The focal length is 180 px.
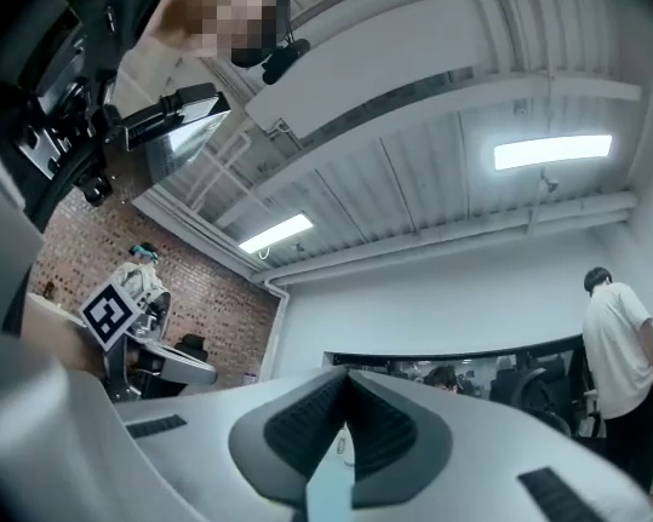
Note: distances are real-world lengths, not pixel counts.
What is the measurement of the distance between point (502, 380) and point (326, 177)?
2856mm

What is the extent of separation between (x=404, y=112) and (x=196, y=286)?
9.921ft

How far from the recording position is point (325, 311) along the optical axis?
2738mm

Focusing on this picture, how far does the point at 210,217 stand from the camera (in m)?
2.619

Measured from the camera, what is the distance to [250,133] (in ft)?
4.990

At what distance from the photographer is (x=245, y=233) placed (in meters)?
2.767

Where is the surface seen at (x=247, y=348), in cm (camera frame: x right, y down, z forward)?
(-131.4, 140.5, 272.2)

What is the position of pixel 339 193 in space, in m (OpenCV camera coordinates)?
(0.141, -0.764, 1.990)

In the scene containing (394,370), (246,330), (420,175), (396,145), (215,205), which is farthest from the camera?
(246,330)

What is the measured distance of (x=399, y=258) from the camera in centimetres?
196.4

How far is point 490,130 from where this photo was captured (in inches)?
40.25

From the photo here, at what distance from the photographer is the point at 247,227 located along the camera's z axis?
8.688 feet

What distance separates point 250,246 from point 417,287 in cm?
211.8

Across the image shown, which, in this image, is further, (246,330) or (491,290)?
(246,330)

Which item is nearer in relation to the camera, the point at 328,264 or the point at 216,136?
the point at 216,136

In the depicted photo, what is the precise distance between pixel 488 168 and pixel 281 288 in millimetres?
3480

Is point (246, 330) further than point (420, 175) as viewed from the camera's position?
Yes

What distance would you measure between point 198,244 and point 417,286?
3099mm

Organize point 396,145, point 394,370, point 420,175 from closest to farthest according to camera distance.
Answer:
point 396,145
point 420,175
point 394,370

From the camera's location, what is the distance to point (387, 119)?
1048 millimetres

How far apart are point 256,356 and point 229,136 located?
310.8 cm

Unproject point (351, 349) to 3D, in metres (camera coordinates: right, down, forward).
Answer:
(0.316, 1.152, 2.200)

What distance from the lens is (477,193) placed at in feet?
5.091
